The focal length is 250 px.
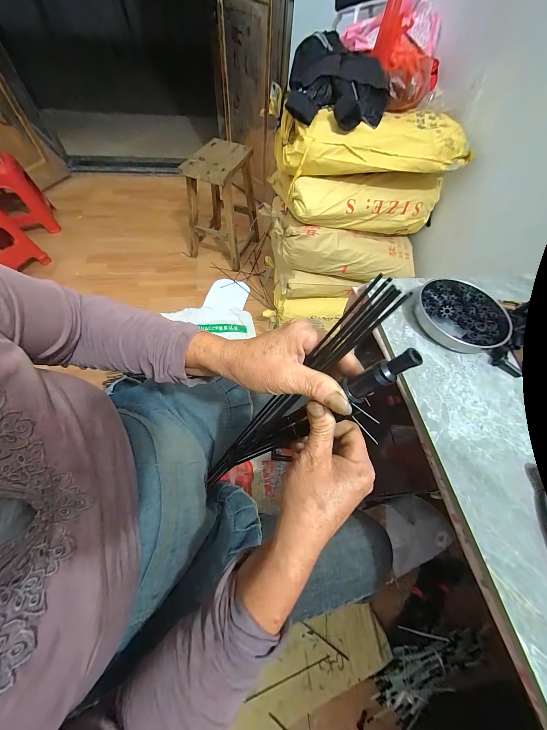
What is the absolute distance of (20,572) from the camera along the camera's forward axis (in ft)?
0.443

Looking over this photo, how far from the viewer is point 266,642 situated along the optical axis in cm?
17.9

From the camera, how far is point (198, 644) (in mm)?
189

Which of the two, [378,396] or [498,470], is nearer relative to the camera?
[498,470]

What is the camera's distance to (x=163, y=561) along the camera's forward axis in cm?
26.2

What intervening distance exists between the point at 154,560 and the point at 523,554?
1.249 feet

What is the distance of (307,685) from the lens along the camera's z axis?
725 mm

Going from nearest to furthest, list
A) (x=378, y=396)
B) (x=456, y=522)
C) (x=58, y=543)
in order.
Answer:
1. (x=58, y=543)
2. (x=456, y=522)
3. (x=378, y=396)

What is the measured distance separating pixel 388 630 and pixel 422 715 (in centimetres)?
16.2

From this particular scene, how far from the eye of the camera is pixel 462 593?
2.779 ft

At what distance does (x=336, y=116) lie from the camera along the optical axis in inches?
31.44

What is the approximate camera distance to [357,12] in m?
1.227

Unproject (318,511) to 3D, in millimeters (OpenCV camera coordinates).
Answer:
(34, 111, 190)

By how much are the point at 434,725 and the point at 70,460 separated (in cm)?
110.1

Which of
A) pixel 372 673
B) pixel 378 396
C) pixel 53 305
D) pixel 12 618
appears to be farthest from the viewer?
pixel 372 673

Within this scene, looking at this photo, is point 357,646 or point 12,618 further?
point 357,646

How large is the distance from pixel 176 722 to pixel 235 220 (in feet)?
7.237

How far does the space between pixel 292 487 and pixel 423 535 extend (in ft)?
3.064

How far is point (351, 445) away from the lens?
8.60 inches

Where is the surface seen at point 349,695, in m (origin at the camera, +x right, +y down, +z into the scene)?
(0.223, 0.967, 0.733)

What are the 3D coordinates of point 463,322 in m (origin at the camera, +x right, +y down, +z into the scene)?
(0.314, -0.070, 0.413)

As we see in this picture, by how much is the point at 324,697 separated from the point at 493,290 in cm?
115.6

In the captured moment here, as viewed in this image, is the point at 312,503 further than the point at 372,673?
No
